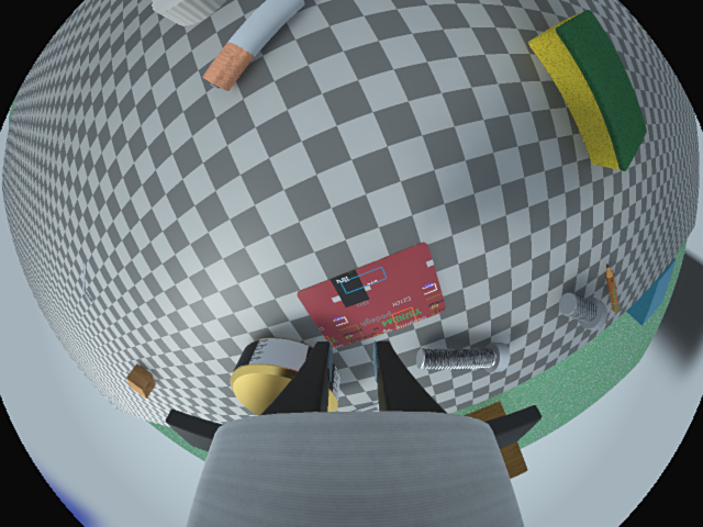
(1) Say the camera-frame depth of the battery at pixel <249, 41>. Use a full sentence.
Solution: In camera coordinates, the battery at pixel <249, 41> has a depth of 7 centimeters.
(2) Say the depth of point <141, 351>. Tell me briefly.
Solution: In camera coordinates, point <141, 351> has a depth of 19 centimeters.
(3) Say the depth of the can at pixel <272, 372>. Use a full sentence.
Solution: In camera coordinates, the can at pixel <272, 372> has a depth of 13 centimeters.
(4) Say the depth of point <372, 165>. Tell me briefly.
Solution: In camera coordinates, point <372, 165> has a depth of 11 centimeters.
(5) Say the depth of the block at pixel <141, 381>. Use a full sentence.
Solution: In camera coordinates, the block at pixel <141, 381> has a depth of 19 centimeters.
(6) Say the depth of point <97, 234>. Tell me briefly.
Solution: In camera coordinates, point <97, 234> has a depth of 13 centimeters.
